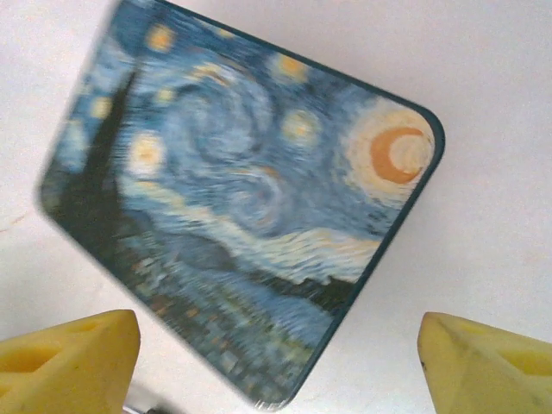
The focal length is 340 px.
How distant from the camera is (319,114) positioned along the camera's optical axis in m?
0.127

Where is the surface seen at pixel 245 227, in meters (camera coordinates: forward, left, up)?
(0.137, 0.012, -0.008)

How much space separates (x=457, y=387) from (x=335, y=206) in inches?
2.61

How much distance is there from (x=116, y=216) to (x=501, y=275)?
0.191 metres

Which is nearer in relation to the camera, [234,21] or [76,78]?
[234,21]

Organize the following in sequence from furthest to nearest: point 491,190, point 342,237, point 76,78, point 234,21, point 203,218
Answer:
point 76,78 → point 234,21 → point 491,190 → point 203,218 → point 342,237

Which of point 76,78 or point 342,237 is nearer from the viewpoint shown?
point 342,237

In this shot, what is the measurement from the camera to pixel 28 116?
30.8 centimetres

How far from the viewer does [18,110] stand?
1.030ft

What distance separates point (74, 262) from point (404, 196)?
26.9 cm

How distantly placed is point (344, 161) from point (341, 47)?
113 millimetres

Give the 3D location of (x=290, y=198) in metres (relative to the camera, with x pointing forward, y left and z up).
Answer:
(0.131, -0.006, 0.003)

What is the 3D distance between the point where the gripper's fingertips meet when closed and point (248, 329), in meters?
0.045

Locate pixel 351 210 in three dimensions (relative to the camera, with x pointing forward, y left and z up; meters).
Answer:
(0.122, -0.028, -0.001)

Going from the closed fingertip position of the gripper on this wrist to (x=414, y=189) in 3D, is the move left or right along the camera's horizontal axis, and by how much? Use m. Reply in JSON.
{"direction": "right", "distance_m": 0.046}

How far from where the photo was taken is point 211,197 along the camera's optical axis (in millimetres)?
144

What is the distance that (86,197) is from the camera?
17.1 centimetres

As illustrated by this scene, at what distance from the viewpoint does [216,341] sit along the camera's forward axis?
0.458 feet

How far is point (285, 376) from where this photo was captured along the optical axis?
12.8 cm

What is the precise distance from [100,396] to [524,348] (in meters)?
0.093

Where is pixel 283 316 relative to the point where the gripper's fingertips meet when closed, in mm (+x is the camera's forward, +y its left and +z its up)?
(35, -2, -8)

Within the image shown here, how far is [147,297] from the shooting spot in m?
0.154

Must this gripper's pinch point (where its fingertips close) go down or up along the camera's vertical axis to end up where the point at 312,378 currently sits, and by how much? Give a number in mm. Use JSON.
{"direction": "down", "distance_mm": 67}

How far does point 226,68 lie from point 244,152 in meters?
0.038

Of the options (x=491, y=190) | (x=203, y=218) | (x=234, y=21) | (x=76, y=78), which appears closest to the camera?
(x=203, y=218)

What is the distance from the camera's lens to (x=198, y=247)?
14.5 cm
